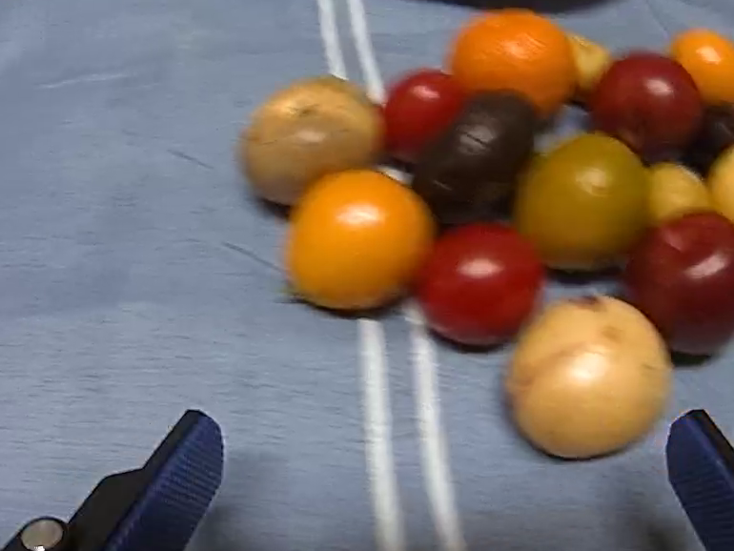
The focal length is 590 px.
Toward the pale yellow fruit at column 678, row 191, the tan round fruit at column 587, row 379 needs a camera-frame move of 2 inches to the right, 2 inches up and 2 inches forward.
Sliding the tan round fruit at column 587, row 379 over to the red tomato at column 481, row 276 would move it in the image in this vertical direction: up.
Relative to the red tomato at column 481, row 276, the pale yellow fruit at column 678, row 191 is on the right in the image.
